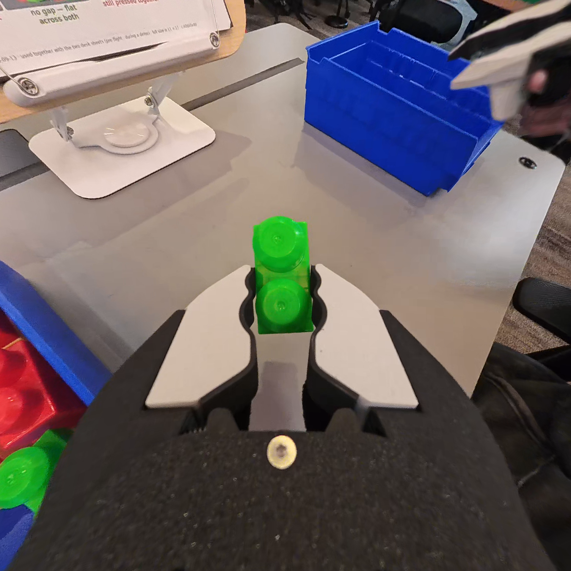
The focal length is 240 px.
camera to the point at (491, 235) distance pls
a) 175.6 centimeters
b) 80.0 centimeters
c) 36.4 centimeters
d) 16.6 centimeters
c) 36.4 centimeters
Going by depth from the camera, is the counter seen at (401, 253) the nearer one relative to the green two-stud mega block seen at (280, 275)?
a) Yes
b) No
b) No
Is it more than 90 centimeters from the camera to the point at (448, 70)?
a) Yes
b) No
b) No
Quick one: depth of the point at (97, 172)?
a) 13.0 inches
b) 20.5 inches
a) 13.0 inches
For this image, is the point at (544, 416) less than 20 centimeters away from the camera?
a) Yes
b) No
b) No
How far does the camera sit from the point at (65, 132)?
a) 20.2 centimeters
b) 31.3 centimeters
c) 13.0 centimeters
b) 31.3 centimeters
